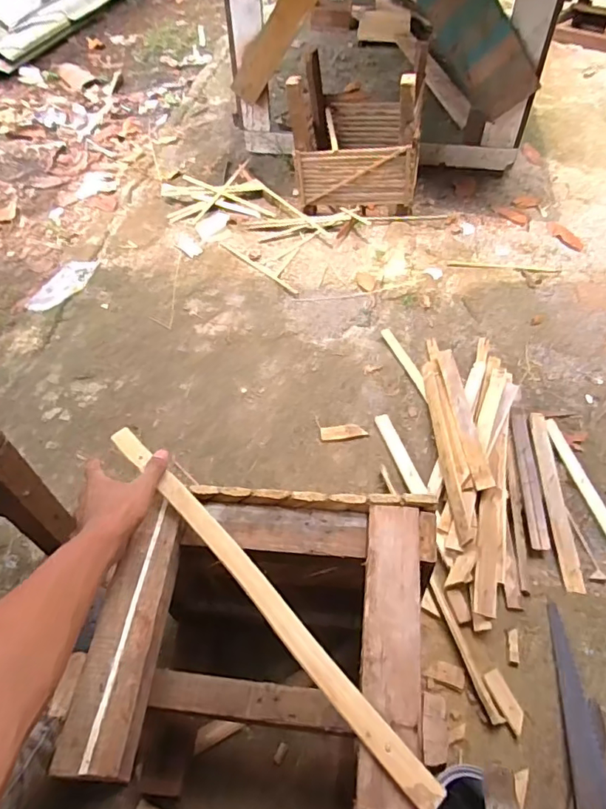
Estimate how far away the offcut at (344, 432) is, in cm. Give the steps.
Edge pixels: (319, 436), (366, 431)
Physical size ≈ 10.2 cm
Size in pixels = sqrt((366 - 319)^2 + (436 - 431)^2) = 47 px
Focal length ≈ 510 px
Distance = focal length * physical size / size in pixels = 510 * 10.2 / 47 = 110.7 cm
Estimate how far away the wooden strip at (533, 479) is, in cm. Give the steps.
Edge pixels: (517, 408), (542, 551)
Physical size ≈ 29.3 cm
Size in pixels = sqrt((542 - 517)^2 + (551 - 408)^2) = 145 px
Distance = focal length * physical size / size in pixels = 510 * 29.3 / 145 = 103.1 cm
